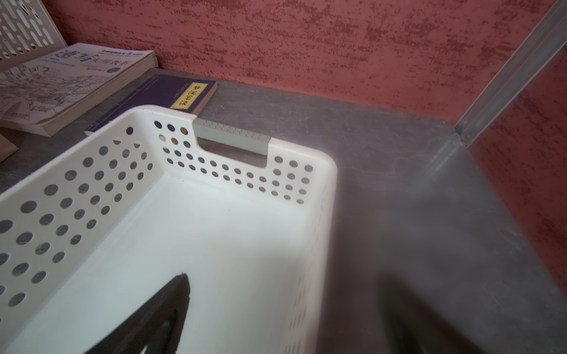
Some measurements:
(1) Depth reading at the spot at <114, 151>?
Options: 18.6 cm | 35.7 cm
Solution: 18.6 cm
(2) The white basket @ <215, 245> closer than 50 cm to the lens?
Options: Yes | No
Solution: Yes
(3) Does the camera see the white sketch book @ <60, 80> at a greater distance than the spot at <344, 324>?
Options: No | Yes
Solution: Yes
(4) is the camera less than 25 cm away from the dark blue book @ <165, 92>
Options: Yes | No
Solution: No
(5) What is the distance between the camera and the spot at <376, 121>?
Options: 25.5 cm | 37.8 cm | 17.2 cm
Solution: 37.8 cm
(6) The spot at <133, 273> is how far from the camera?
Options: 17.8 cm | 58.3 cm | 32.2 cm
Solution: 17.8 cm
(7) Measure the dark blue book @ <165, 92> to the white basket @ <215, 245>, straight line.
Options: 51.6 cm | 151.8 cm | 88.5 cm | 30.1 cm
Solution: 30.1 cm
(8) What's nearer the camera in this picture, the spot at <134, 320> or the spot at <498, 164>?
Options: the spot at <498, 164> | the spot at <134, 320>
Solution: the spot at <134, 320>
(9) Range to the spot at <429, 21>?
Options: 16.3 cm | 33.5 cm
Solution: 33.5 cm
